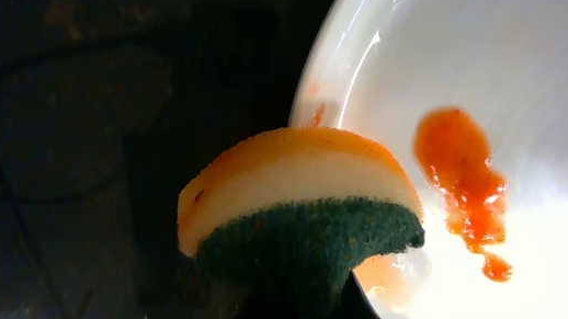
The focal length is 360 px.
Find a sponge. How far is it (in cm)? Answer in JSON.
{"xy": [300, 204], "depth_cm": 7.4}
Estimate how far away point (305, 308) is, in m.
0.069
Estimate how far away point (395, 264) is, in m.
0.111
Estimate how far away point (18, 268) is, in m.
0.099
